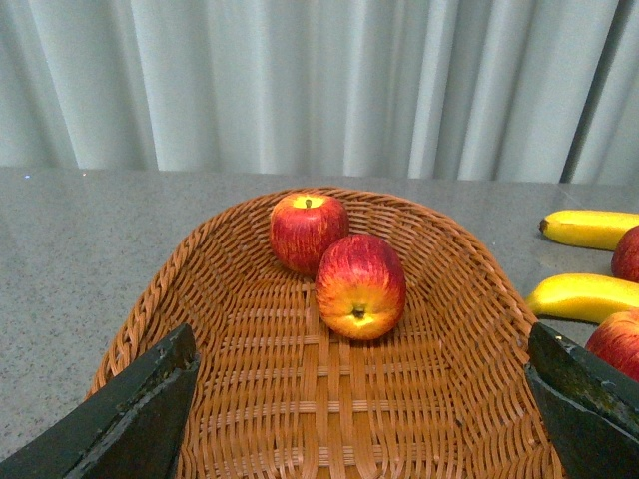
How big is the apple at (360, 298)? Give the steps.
Real span ≈ 7.4 cm
Edge pixels: (360, 234), (360, 339)
Span in pixels = 339 − 234 = 105 px
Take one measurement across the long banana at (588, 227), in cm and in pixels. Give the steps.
Real span ≈ 4.1 cm
Edge pixels: (587, 246), (590, 209)
Span in pixels = √((590 − 587)² + (246 − 209)²) = 37 px
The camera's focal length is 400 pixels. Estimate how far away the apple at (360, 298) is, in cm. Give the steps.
Depth = focal length × real span / span in pixels = 400 × 7.4 / 105 = 28.2 cm
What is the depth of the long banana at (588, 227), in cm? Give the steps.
Depth = focal length × real span / span in pixels = 400 × 4.1 / 37 = 44.3 cm
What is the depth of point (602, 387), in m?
0.074
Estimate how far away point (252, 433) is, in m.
0.228
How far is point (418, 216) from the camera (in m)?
0.363
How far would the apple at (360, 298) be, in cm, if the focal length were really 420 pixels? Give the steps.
Depth = focal length × real span / span in pixels = 420 × 7.4 / 105 = 29.6 cm
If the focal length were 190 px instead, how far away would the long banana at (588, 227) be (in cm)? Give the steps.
Depth = focal length × real span / span in pixels = 190 × 4.1 / 37 = 21.1 cm
